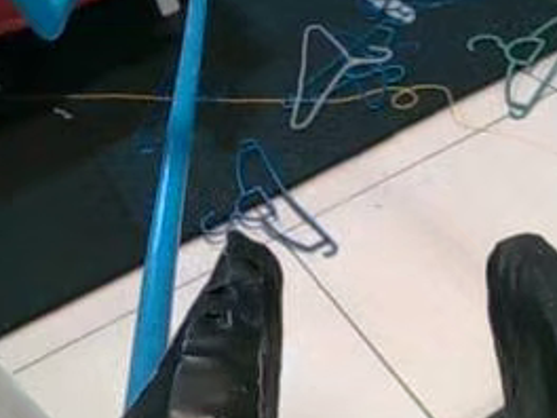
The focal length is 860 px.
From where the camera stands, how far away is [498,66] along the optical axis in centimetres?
137.1

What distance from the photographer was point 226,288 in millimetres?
87

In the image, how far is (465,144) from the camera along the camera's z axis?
126.2cm

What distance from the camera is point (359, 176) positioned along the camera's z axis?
126.2 cm

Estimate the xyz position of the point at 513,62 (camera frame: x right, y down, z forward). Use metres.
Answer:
(0.377, -0.235, 1.371)

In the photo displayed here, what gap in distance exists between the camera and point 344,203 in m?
1.228

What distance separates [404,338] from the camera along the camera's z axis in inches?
40.73

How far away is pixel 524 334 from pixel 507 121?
1.238 meters

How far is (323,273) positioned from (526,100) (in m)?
0.434

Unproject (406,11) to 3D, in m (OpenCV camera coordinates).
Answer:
(0.230, -0.355, 1.540)

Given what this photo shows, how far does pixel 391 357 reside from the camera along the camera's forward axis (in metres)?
1.018

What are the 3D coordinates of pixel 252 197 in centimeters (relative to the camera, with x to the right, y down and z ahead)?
(-3.9, -1.7, 127.9)

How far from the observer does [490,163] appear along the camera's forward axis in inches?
48.04

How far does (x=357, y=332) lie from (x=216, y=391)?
3.283 feet

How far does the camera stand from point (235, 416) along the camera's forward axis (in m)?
0.071

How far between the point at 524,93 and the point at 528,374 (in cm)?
128.7
